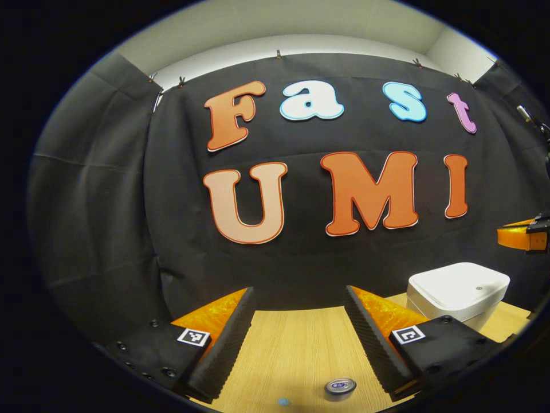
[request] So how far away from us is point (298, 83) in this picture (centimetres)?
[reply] roughly 61.5 cm
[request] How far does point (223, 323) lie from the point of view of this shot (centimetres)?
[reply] roughly 8.7 cm
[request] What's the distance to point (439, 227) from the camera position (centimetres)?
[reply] roughly 50.5 cm
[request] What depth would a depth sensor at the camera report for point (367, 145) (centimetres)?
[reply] roughly 56.7 cm
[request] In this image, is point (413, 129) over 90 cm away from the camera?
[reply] no
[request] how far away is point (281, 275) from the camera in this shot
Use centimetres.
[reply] roughly 64.0 cm
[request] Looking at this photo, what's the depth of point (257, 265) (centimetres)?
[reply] roughly 65.2 cm
